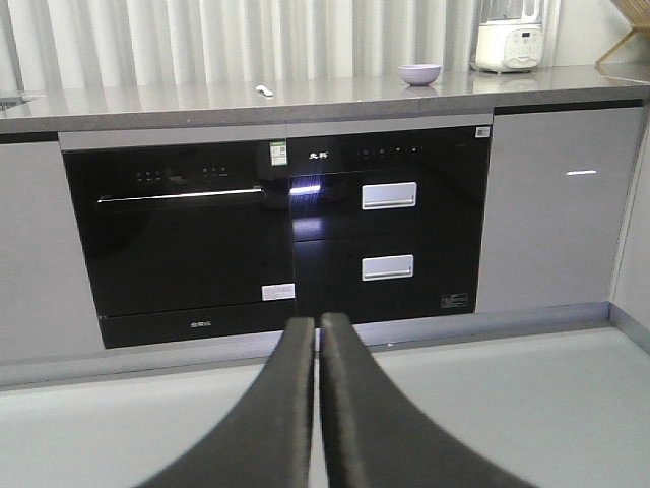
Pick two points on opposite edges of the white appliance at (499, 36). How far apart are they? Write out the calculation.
Real size: about 22.3 cm
Edges: (476, 36), (542, 36)
Size in pixels = 542 - 476 = 66 px
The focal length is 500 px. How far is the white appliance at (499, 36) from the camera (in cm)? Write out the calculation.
Distance from the camera = focal length * real size / size in pixels = 500 * 22.3 / 66 = 168.9 cm
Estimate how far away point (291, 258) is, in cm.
150.7
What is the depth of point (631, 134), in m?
1.483
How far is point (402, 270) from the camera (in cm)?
157.6
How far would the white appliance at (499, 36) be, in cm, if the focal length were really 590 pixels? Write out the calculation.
Distance from the camera = focal length * real size / size in pixels = 590 * 22.3 / 66 = 199.3 cm
